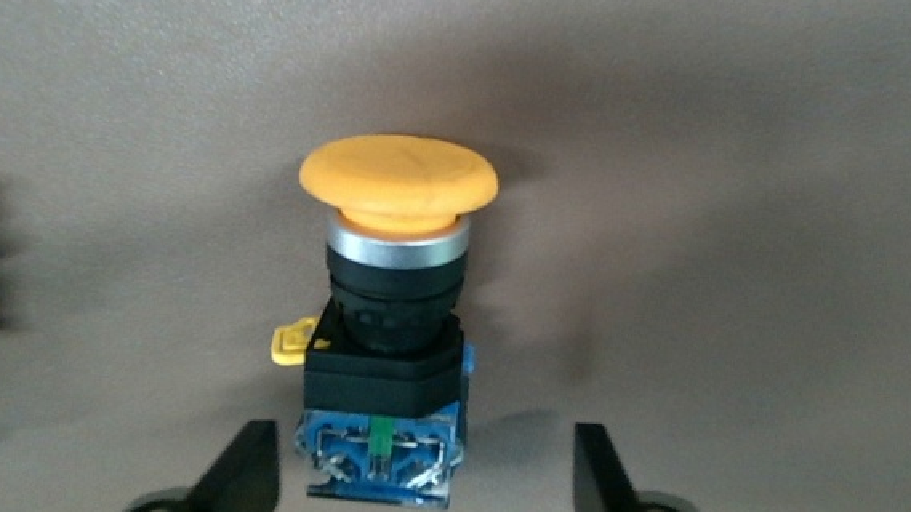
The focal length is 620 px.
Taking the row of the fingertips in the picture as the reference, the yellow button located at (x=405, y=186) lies above it.
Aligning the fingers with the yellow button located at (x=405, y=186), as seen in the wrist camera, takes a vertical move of 7.2 cm up.
